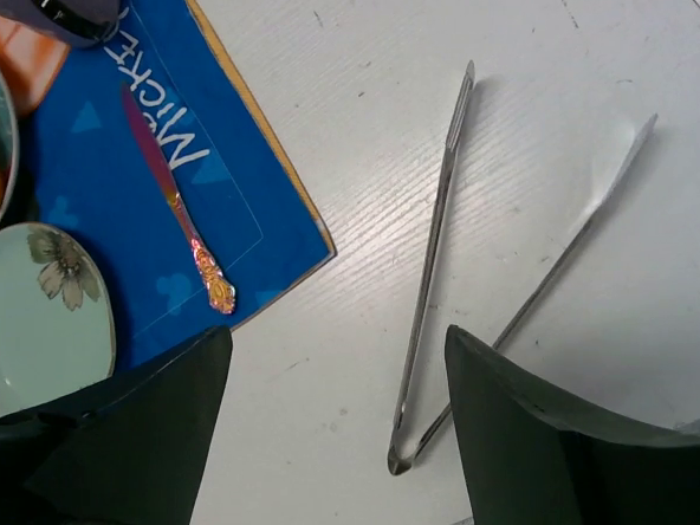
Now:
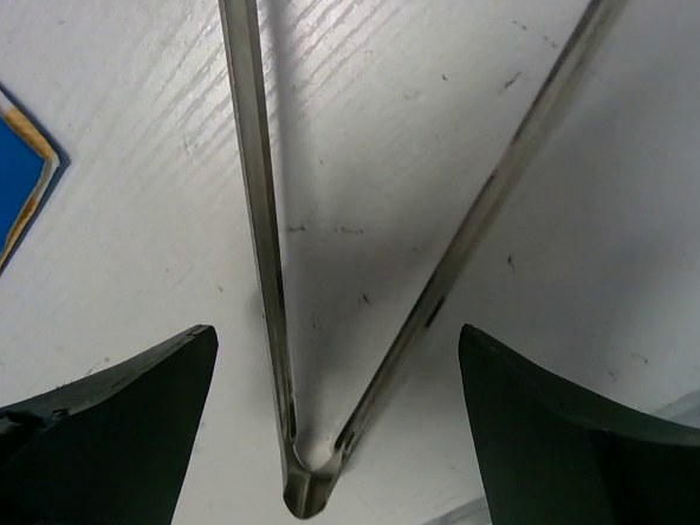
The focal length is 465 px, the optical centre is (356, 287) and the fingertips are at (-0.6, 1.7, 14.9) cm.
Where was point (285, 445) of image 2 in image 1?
[390, 435]
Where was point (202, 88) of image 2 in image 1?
[409, 237]
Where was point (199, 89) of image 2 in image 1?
[407, 237]
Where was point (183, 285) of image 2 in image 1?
[367, 324]
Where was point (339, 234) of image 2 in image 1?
[453, 313]
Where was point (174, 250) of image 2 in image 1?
[369, 306]
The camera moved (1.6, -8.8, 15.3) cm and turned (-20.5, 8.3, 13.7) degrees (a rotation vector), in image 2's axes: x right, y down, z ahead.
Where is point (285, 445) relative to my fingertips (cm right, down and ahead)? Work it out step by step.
In image 1: (390, 435)
Lens distortion: small
Without the rotation = (390, 435) rotated by (20.5, -8.3, -13.7) degrees = (335, 261)
Shift in y = 261 - 445 = -184 px
Pixels from centre = 261 - 287 = -26 px
Depth = (focal length · move down - pixels from centre · move ahead) / shift = (465 · (-8.8) - (-26) · 15.3) / (-184) = (-4092 - (-397.8)) / (-184) = -3694.2 / (-184) = 20.1 cm
Right of the camera = (x - centre x) · depth / focal length = (285 - 356) · 20.1 / 465 = -3.1 cm
Down from the camera = (y - centre y) · depth / focal length = (445 - 287) · 20.1 / 465 = 6.8 cm
Offset = (right, down, depth) - fingertips = (-3.1, 6.8, 20.1) - (-0.6, 1.7, 14.9) = (-2.5, 5.1, 5.2) cm
Between the fingers? no
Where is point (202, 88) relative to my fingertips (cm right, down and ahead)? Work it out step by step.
In image 1: (409, 237)
Lens distortion: small
Without the rotation = (409, 237) rotated by (20.5, -8.3, -13.7) degrees = (307, 51)
Shift in x = 307 - 202 = 105 px
Pixels from centre = 307 - 356 = -49 px
Depth = (focal length · move right - pixels from centre · move ahead) / shift = (465 · 1.6 - (-49) · 15.3) / 105 = (744 - (-749.7)) / 105 = 1493.7 / 105 = 14.2 cm
Right of the camera = (x - centre x) · depth / focal length = (202 - 356) · 14.2 / 465 = -4.7 cm
Down from the camera = (y - centre y) · depth / focal length = (88 - 287) · 14.2 / 465 = -6.1 cm
Offset = (right, down, depth) - fingertips = (-4.7, -6.1, 14.2) - (-0.6, 1.7, 14.9) = (-4.1, -7.8, -0.7) cm
Between the fingers? no
